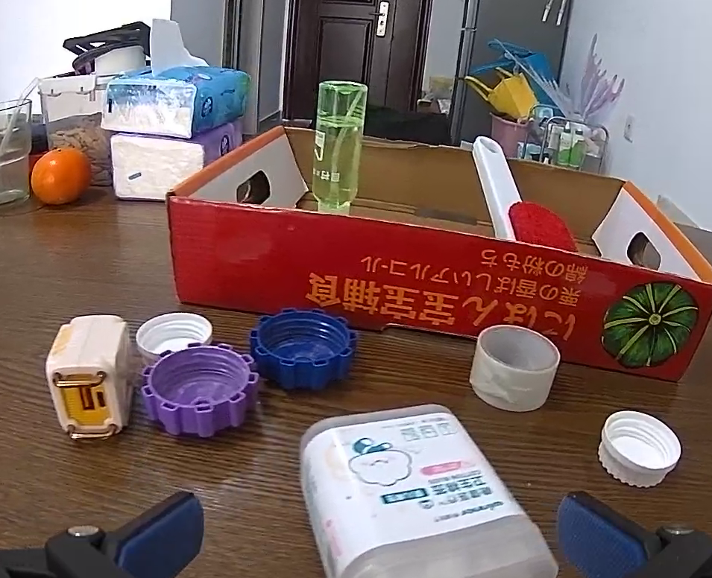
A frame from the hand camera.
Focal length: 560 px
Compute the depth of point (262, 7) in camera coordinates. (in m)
Approximately 3.68 m.

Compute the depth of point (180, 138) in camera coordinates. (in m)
Approximately 0.49 m.

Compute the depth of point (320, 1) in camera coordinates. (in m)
Approximately 4.27 m.

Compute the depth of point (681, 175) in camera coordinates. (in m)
Approximately 1.32 m.

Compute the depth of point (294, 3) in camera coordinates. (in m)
Approximately 4.29 m.

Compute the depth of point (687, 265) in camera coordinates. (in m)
Approximately 0.32 m.

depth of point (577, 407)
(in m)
Approximately 0.28 m.

